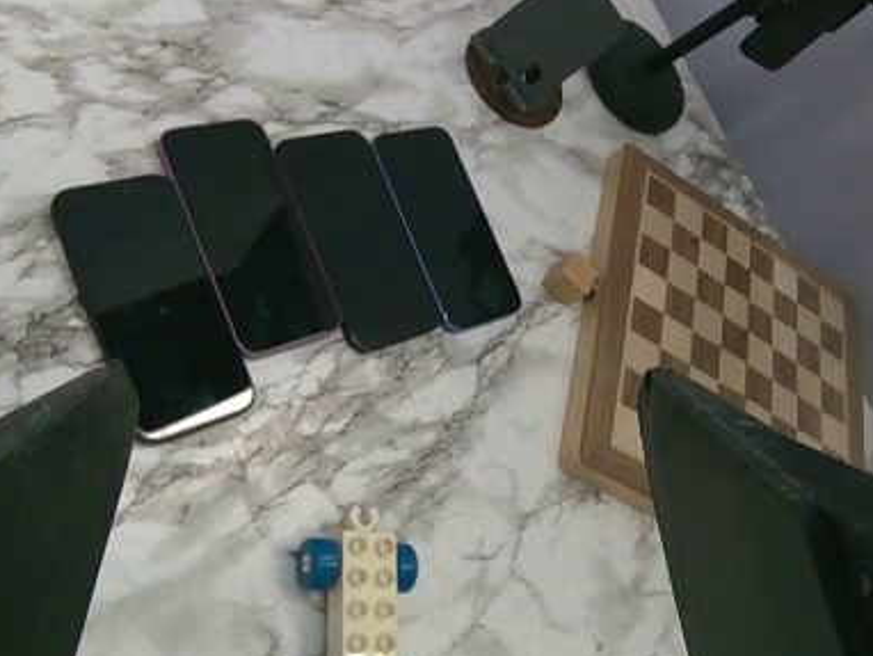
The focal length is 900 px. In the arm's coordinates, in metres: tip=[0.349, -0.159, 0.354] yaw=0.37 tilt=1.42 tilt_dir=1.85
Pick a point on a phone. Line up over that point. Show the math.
Phone: at (124, 232)
Going straight down, the gripper lands at: (28, 637)
Gap right in the image: about 0.007 m
Gap up in the image: about 0.208 m
Image right, in the arm's axes = (cos(yaw), sin(yaw)) = (cos(0.37), sin(0.37)) = (0.932, 0.362)
Image up, in the arm's axes = (-sin(yaw), cos(yaw)) = (-0.362, 0.932)
Move = gap right * image right + gap up * image up = 0.007 * (0.932, 0.362) + 0.208 * (-0.362, 0.932) = (-0.069, 0.196) m
Target = tip + move = (0.349, -0.159) + (-0.069, 0.196) = (0.280, 0.037) m
Distance to move = sqrt((-0.069)^2 + 0.196^2) = 0.208 m
Already lined up (within 0.02 m)? 0.208 >= 0.02, so no
